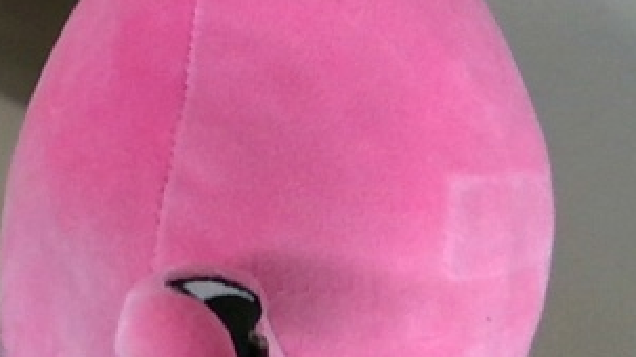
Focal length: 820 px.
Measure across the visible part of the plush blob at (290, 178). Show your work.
Actual size ~ 13.1 cm
Edges: (3, 232), (537, 132)
Size in pixels = sqrt((537 - 3)**2 + (232 - 132)**2) = 543 px
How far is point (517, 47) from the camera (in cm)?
39.3
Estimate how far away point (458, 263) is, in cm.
17.7
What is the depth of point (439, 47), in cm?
18.7
